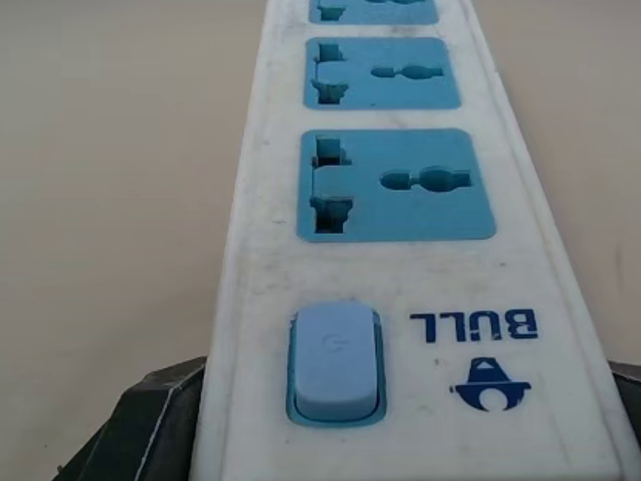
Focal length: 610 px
**Grasp planning: width of the switch located at (335, 365) in meters?**
0.011 meters

**Looking at this photo, what's the depth of the power strip located at (414, 416) in meters?**
0.075 meters

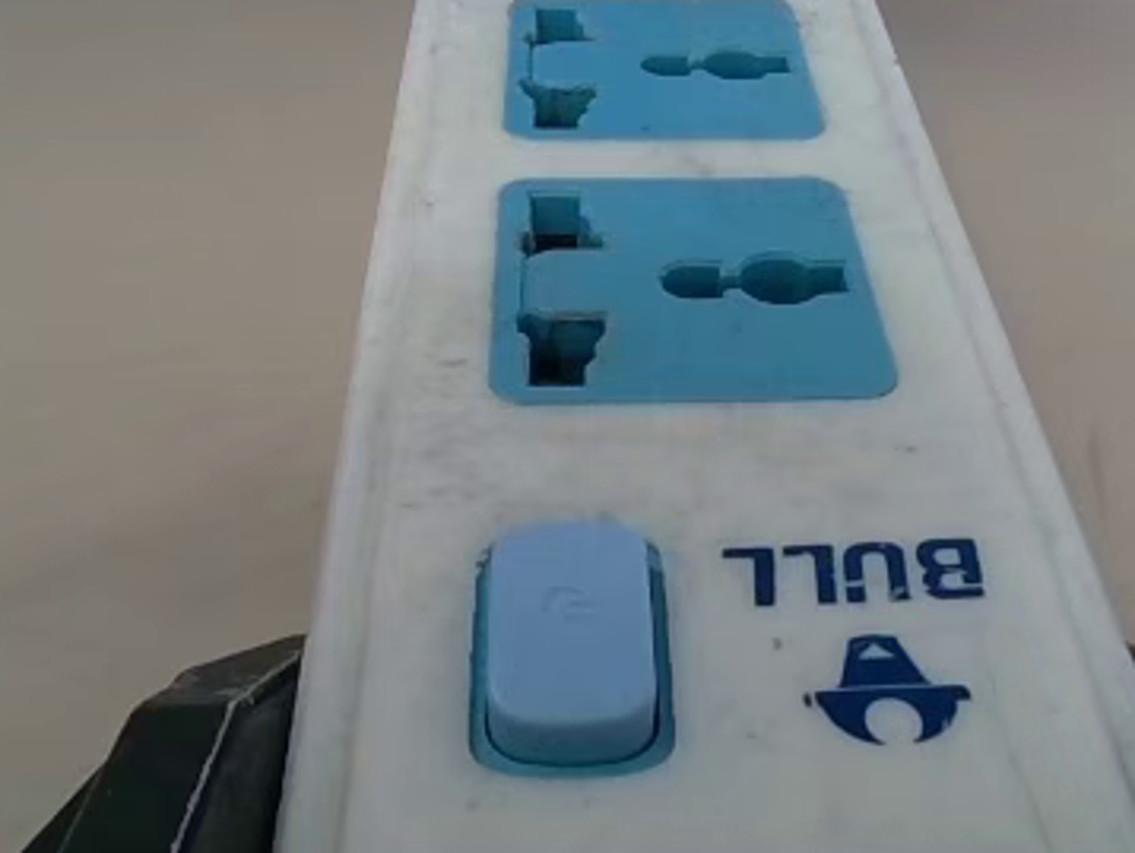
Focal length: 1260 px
**Looking at this photo, what's the depth of the power strip located at (730, 765) in meters?**
0.073 meters

